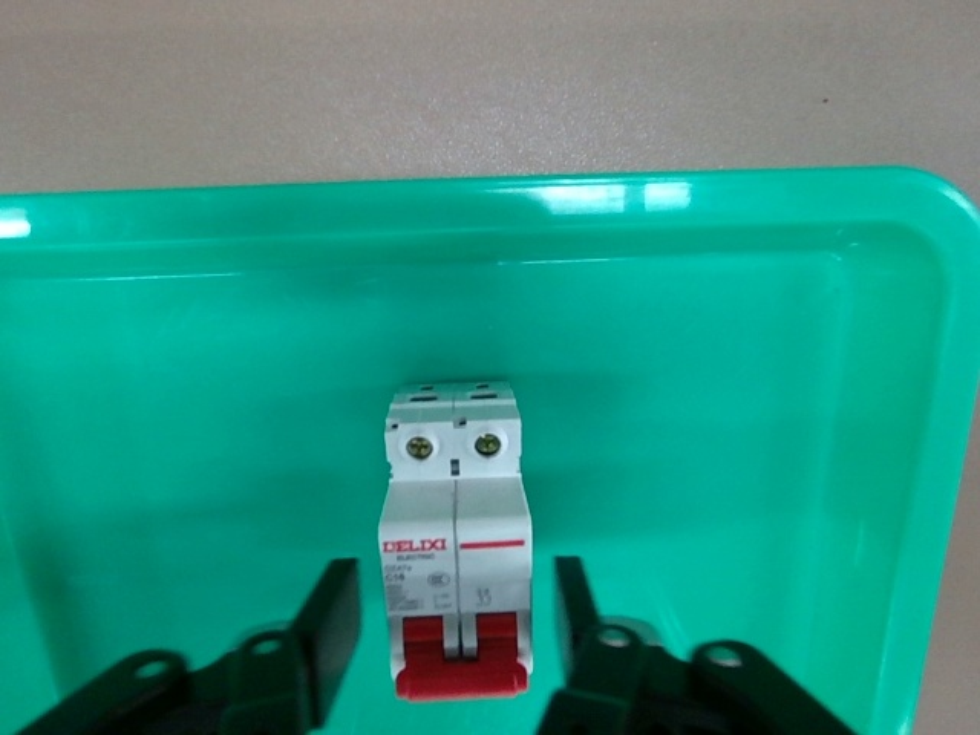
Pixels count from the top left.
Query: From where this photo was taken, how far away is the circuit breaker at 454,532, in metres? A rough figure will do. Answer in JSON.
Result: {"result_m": 0.14}
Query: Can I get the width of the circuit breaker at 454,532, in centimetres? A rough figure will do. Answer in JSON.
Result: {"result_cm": 4}
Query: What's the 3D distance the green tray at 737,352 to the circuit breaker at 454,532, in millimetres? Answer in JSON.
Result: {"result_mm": 113}
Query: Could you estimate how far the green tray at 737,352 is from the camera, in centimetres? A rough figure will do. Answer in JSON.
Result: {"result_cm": 19}
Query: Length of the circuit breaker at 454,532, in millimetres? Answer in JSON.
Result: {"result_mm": 85}
